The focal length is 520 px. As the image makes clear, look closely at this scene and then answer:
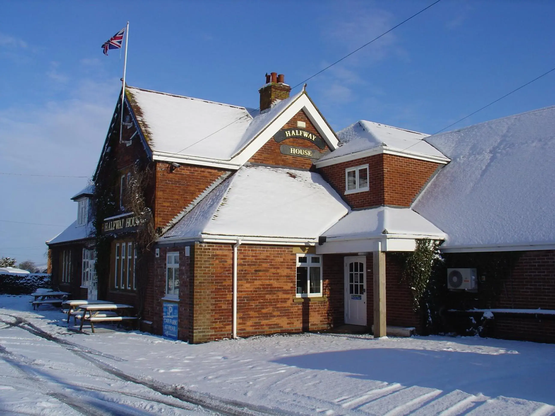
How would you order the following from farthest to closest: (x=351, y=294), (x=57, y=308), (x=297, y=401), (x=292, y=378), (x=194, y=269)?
(x=57, y=308), (x=351, y=294), (x=194, y=269), (x=292, y=378), (x=297, y=401)

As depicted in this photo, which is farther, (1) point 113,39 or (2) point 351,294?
(1) point 113,39

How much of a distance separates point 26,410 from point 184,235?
7.84m

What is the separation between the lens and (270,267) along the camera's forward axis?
1530 cm

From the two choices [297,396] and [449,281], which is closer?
[297,396]

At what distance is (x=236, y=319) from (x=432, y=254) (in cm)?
583

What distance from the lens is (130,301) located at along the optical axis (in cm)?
1786

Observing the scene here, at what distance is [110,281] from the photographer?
65.3 feet

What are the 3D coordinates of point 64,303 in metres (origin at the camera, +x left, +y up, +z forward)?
(9.65, -4.33, 23.67)

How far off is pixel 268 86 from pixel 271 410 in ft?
53.3

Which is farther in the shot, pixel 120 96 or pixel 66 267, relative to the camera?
pixel 66 267

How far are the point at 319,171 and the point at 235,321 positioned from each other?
25.0 feet

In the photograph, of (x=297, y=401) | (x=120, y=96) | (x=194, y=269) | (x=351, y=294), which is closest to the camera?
(x=297, y=401)

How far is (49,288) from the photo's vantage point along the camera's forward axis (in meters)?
30.3

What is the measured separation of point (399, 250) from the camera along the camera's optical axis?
14.3 meters

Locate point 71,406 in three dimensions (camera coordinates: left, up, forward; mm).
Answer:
(2841, -2741, 7227)

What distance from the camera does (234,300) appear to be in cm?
1441

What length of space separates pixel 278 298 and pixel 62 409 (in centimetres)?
887

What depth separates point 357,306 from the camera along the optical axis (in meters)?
16.6

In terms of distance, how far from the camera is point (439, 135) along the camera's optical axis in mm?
20781

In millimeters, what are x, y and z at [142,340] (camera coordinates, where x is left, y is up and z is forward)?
(3718, -3630, 14375)

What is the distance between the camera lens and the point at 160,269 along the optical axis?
15.9 m

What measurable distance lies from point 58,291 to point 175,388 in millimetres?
20899
